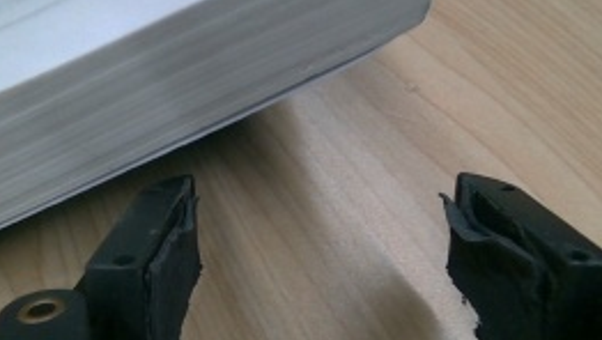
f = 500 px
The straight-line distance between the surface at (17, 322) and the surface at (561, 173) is 133 mm.
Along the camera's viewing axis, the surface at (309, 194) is 127 mm out.
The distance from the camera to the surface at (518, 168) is 137 mm.
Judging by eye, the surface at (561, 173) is 138 mm from the camera.
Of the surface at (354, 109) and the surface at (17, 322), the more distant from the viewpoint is the surface at (354, 109).
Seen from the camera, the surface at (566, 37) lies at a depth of 166 mm.
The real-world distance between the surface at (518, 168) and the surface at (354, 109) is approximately 47 mm.
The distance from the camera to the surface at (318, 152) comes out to 134 mm.
